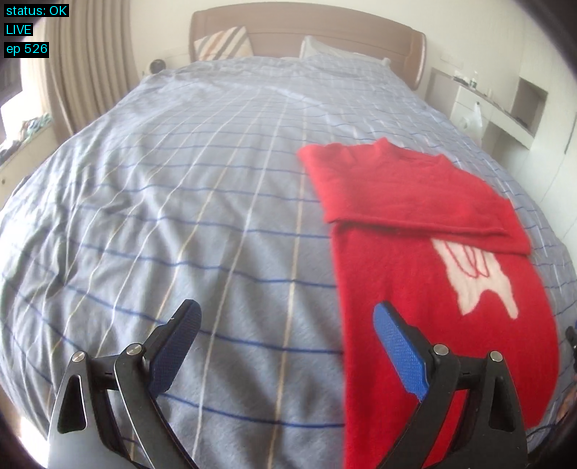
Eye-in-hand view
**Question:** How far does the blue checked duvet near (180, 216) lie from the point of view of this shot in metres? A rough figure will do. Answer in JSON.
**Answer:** {"answer_m": 0.20}

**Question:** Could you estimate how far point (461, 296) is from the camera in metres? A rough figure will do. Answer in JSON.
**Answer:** {"answer_m": 0.15}

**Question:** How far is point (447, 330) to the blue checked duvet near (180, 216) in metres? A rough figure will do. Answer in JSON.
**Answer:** {"answer_m": 0.26}

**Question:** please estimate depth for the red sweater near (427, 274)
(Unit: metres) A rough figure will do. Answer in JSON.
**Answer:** {"answer_m": 0.16}

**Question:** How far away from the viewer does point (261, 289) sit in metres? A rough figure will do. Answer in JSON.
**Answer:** {"answer_m": 0.16}

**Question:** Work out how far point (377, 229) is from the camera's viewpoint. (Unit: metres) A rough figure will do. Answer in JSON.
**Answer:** {"answer_m": 0.20}

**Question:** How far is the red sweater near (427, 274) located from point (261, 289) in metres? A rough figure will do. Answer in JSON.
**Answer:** {"answer_m": 0.14}

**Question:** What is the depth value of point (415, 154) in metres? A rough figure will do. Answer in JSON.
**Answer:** {"answer_m": 0.34}

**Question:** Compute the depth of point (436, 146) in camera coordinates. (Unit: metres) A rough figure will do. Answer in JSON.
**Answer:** {"answer_m": 0.39}

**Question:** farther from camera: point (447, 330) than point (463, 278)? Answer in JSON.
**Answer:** {"answer": false}

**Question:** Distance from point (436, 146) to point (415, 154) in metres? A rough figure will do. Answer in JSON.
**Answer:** {"answer_m": 0.12}

